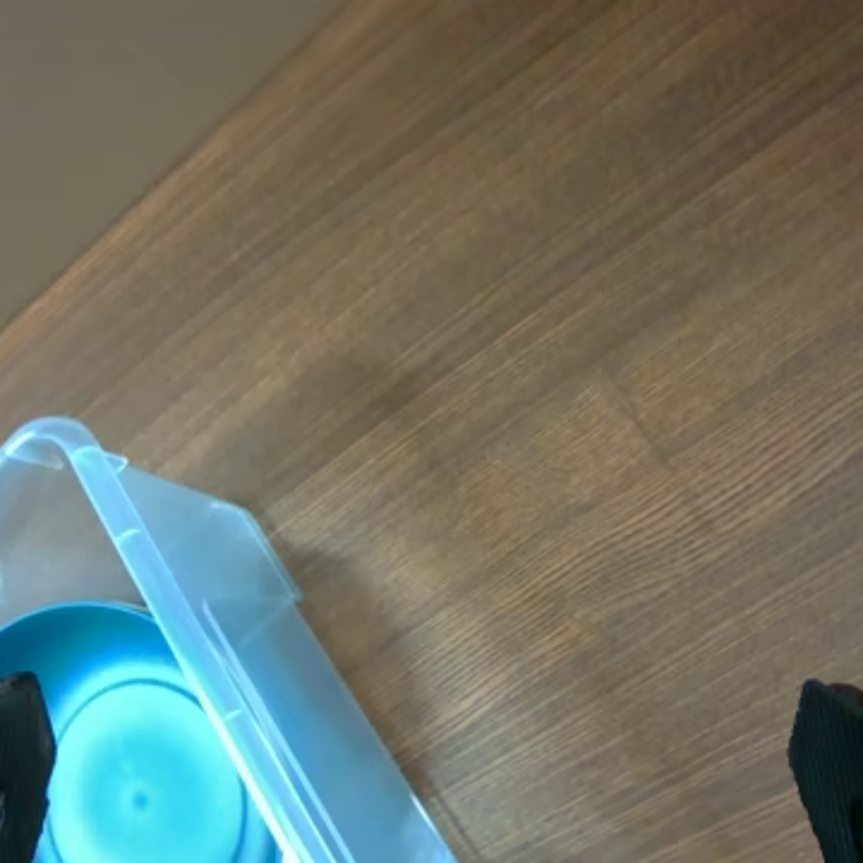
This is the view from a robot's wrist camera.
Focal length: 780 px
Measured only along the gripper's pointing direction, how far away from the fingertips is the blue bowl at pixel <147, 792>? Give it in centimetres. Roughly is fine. 20 centimetres
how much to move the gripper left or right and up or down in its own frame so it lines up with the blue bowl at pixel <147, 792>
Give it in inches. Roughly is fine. 6 inches to the left, then 10 inches down
